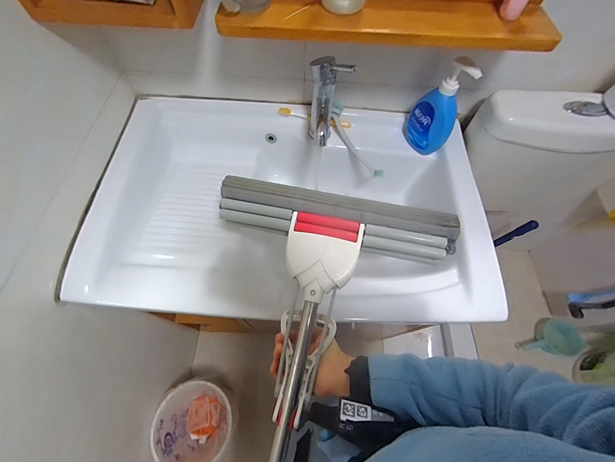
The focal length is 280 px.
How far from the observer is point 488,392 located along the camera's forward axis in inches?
11.90

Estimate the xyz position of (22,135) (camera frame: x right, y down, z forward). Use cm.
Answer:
(-45.1, -15.1, 43.7)

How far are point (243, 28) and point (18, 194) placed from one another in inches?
17.45

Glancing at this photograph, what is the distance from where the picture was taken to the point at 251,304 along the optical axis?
0.515 m

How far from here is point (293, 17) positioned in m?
0.431

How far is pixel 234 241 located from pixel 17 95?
0.411 meters

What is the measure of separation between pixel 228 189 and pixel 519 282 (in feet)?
4.970

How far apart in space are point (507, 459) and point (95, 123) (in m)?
0.790

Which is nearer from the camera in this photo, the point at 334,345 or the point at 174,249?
the point at 334,345

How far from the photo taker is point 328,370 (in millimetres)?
393

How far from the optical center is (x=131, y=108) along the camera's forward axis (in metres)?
0.676

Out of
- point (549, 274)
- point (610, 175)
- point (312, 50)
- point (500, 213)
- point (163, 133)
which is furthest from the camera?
point (549, 274)

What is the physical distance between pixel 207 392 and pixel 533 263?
1634 millimetres

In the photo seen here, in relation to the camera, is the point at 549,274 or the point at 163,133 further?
the point at 549,274

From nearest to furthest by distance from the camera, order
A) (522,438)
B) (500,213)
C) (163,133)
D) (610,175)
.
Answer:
(522,438) → (163,133) → (610,175) → (500,213)

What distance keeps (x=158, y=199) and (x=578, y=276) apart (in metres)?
1.749

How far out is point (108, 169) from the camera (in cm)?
60.7

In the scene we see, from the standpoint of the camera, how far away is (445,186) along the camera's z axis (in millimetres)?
641

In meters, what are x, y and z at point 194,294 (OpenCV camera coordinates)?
(-0.218, 0.123, 0.533)

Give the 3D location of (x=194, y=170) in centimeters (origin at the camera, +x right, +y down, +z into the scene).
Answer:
(-30.1, -16.1, 73.3)

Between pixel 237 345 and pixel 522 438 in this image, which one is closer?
pixel 522 438

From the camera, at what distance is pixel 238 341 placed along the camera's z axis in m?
1.194

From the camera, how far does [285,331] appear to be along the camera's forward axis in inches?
16.84
